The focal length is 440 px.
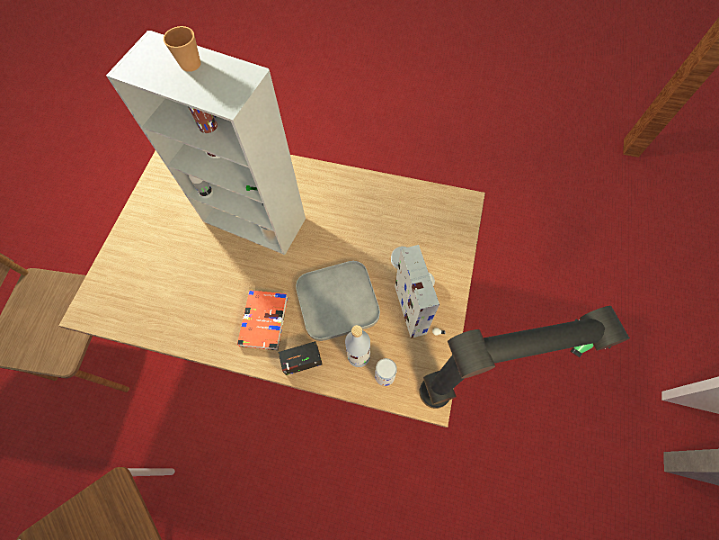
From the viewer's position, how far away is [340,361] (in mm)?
1479

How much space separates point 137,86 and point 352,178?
89.2cm

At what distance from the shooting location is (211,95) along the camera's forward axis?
41.05 inches

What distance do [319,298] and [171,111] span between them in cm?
75.3

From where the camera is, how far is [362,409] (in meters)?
2.126

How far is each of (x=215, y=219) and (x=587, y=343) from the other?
134.6 centimetres

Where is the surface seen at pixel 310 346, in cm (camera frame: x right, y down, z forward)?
(-16.0, 24.8, 142.9)

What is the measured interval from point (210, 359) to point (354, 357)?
0.512 m

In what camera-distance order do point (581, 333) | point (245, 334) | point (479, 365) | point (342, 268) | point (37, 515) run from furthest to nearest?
point (37, 515), point (342, 268), point (245, 334), point (581, 333), point (479, 365)

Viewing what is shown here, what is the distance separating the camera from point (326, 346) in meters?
1.500

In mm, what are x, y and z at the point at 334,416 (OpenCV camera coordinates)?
(-119, 706, 2114)

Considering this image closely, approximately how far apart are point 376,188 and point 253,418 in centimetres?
124.6

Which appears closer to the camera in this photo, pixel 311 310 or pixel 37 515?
pixel 311 310

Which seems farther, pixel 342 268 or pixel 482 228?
pixel 482 228

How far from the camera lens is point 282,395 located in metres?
2.158

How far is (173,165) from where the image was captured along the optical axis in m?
1.390

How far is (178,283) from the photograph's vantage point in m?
1.606

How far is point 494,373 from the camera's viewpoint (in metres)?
2.187

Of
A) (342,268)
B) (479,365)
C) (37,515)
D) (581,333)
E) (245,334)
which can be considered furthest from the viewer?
(37,515)

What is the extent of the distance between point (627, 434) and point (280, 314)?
1.743 metres

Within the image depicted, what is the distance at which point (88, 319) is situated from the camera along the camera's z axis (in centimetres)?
155.6

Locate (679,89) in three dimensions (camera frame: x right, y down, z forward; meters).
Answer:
(1.647, -0.929, 2.255)
